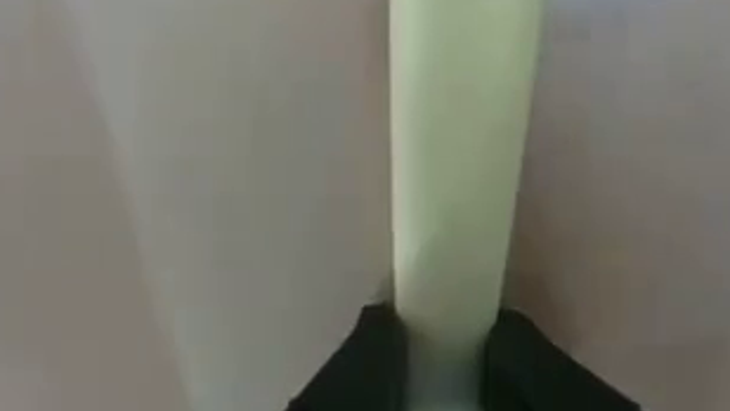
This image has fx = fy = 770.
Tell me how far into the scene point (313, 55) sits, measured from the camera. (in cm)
9.6 cm

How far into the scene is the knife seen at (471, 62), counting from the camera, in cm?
9.3 cm

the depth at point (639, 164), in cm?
10.1 cm

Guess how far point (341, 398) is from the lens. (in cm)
7.7 cm

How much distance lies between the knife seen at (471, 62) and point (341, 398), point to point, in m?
0.043 m

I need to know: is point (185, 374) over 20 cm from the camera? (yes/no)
No

